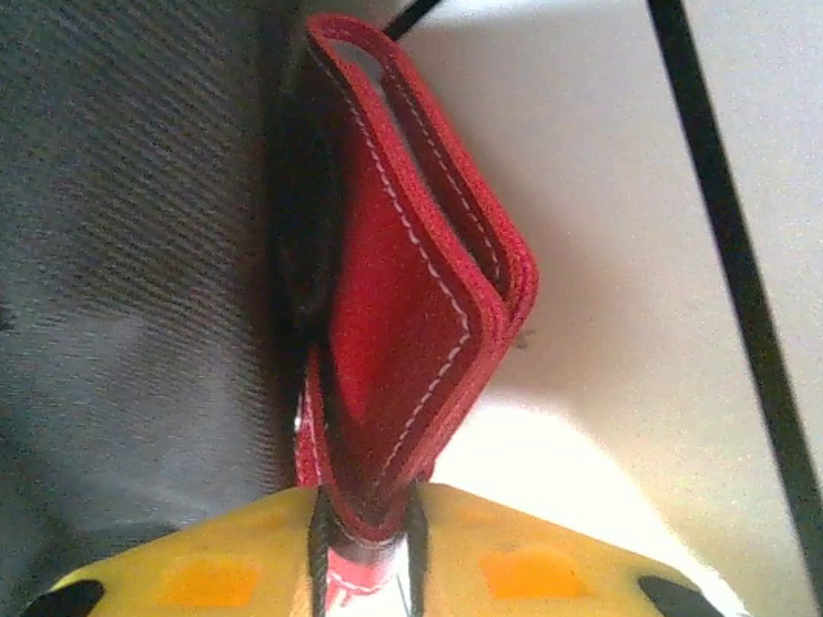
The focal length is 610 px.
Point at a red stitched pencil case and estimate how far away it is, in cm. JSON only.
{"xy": [435, 278], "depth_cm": 7.9}
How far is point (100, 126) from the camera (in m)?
0.070
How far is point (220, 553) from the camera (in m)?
0.070
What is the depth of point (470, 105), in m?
0.101
